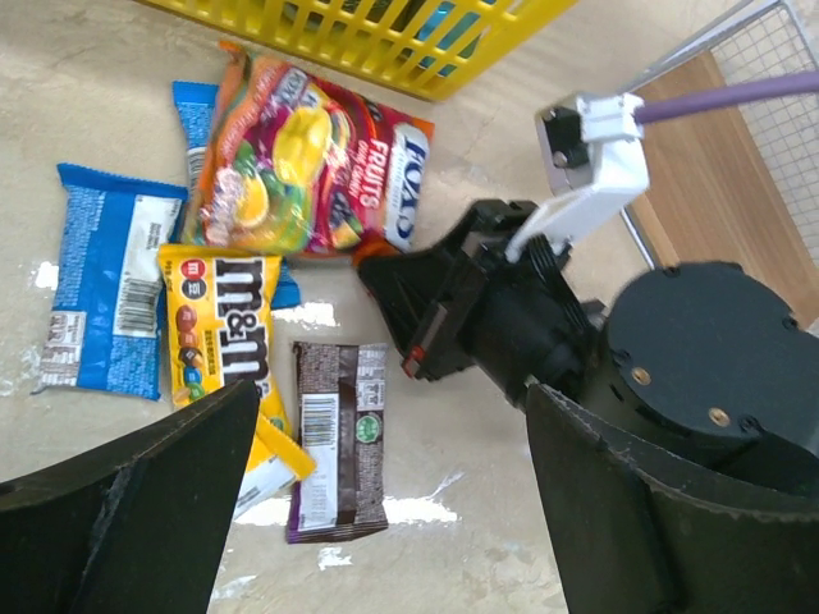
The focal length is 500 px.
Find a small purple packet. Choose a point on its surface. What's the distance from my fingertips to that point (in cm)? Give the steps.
Where the fingertips would meet: at (390, 393), depth ≈ 14.8 cm
Small purple packet: at (337, 505), depth ≈ 30.1 cm
Ahead = object depth − fingertip depth = 30.1 − 14.8 = 15.3 cm
Right of the fingertips ≈ -4.1 cm
Down from the fingertips ≈ 9.4 cm
Distance = √(ahead² + right² + down²) = √(15.3² + (-4.1)² + 9.4²) = 18.4 cm
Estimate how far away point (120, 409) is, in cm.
27.6
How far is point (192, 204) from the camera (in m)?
0.277
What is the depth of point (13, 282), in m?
0.264
